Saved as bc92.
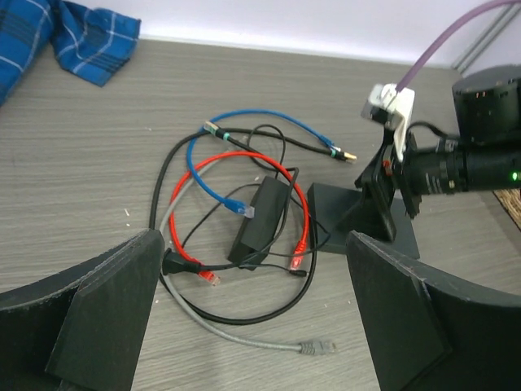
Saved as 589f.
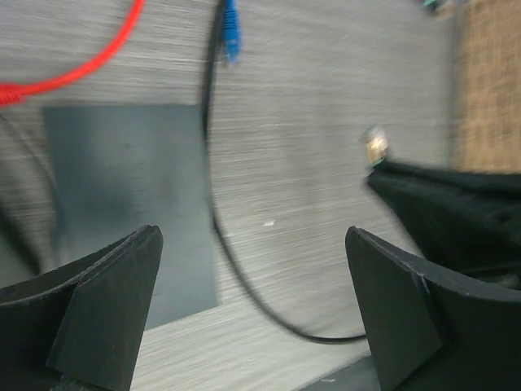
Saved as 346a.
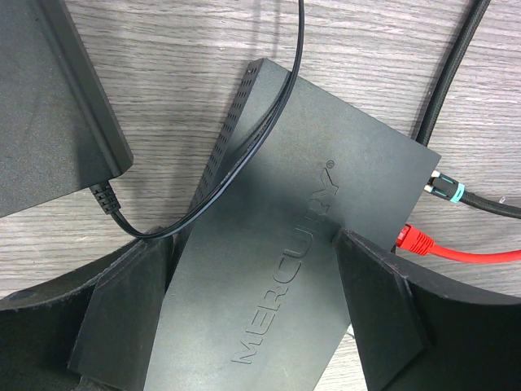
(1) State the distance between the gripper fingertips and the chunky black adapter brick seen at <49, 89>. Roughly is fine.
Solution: About 0.10 m
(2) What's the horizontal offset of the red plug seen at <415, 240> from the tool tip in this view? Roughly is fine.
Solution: Right by 0.09 m
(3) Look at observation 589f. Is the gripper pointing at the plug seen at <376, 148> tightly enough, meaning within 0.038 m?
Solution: No
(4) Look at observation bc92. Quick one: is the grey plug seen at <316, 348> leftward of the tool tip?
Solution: No
